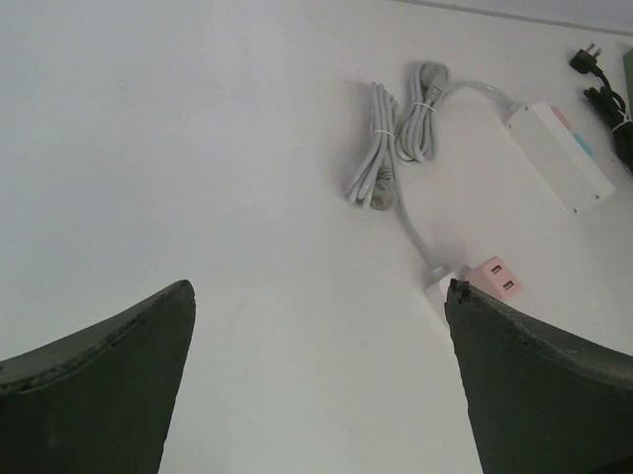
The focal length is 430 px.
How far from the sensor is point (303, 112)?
52.0 centimetres

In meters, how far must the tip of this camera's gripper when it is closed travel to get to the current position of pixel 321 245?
0.302

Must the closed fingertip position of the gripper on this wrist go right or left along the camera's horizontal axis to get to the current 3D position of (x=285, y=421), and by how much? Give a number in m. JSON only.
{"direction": "left", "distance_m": 0.029}

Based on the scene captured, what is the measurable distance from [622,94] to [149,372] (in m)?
0.835

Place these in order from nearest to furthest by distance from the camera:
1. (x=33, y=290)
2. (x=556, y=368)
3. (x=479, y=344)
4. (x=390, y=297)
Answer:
(x=556, y=368)
(x=479, y=344)
(x=33, y=290)
(x=390, y=297)

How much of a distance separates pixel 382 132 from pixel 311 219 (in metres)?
0.134

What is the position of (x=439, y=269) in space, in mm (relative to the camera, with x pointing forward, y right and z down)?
(459, 134, 35)

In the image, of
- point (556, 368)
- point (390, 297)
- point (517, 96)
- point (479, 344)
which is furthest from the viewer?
point (517, 96)

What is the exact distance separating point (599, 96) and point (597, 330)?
0.368m

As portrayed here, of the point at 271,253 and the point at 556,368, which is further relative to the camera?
the point at 271,253

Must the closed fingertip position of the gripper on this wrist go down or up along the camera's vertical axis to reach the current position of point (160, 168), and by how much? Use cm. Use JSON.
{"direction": "up", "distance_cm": 9.0}

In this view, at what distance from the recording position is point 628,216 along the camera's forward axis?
0.569 m

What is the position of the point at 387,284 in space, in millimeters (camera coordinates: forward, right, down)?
(448, 75, 51)

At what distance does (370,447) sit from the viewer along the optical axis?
0.379 meters

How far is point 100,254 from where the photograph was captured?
0.398m

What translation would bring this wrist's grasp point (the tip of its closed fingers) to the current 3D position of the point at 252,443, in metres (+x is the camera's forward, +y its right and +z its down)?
(0.211, -0.056, 0.158)

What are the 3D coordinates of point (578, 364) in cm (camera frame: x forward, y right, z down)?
(7.4, 4.6, 2.3)

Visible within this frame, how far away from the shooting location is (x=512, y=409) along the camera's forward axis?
9.6 cm

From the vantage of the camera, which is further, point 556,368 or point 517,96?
point 517,96

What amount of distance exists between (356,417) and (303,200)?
0.226m

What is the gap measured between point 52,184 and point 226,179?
0.167 m

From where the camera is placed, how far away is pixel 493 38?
665 millimetres

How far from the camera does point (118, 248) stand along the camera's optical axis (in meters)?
0.404

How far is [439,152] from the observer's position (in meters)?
0.541

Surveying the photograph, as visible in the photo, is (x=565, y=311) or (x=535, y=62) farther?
(x=535, y=62)

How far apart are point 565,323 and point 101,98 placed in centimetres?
57.8

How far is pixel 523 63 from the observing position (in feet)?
2.153
